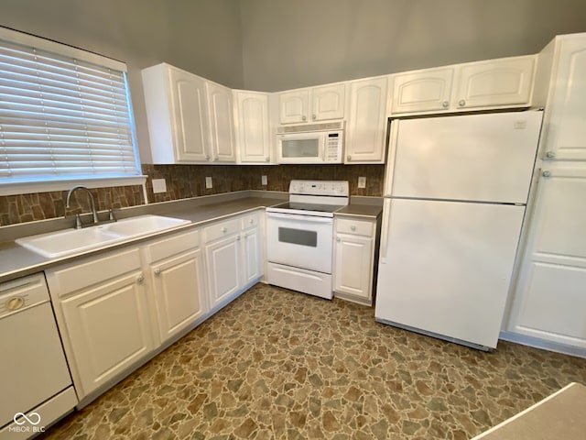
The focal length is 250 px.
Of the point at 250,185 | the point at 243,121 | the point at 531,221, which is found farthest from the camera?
the point at 250,185

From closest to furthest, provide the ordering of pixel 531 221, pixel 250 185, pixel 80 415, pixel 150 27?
pixel 80 415 → pixel 531 221 → pixel 150 27 → pixel 250 185

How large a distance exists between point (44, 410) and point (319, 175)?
9.08 ft

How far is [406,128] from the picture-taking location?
5.82 feet

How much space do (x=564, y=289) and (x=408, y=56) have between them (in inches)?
91.0

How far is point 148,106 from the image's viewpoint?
83.5 inches

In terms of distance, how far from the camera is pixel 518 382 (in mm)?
1609

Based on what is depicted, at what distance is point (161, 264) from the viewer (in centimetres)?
172

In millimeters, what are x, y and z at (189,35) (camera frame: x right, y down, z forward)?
(-1031, -1847, 2467)

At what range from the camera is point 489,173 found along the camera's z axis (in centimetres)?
161

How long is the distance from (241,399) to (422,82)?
267 cm

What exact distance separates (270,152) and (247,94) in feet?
2.11

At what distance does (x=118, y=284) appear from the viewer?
1.49 meters

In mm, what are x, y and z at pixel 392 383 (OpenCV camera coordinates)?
(650, 1070, 1613)

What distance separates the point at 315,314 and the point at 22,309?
195 centimetres

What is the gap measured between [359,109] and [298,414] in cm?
242

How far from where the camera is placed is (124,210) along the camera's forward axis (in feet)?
6.75

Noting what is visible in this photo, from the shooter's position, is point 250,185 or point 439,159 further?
point 250,185

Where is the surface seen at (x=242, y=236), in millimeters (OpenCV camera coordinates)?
(-515, 162, 2498)

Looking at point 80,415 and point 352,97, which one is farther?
point 352,97

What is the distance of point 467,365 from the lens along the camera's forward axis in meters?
1.76

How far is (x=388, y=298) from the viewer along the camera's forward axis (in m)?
2.09

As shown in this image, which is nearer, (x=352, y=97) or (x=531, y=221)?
(x=531, y=221)
